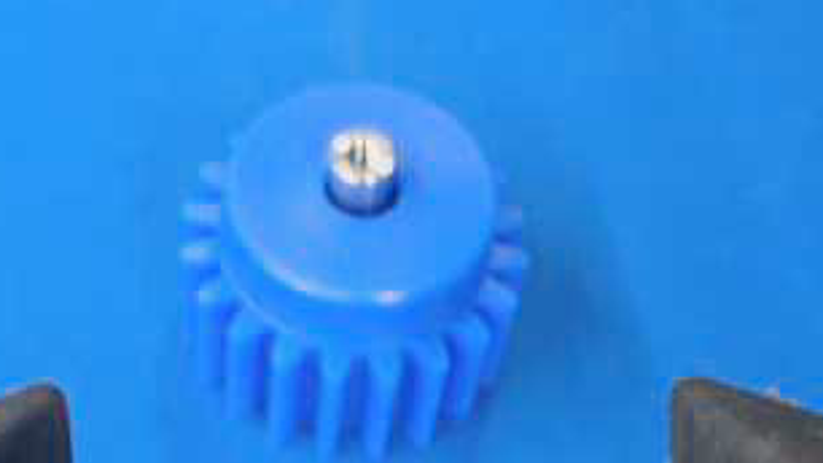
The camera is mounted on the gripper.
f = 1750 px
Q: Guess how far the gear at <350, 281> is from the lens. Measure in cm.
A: about 29.9 cm
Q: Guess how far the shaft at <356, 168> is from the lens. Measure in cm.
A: about 30.7 cm
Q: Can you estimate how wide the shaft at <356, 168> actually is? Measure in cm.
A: about 1.3 cm
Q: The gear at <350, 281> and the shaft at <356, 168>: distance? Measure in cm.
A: about 2.2 cm
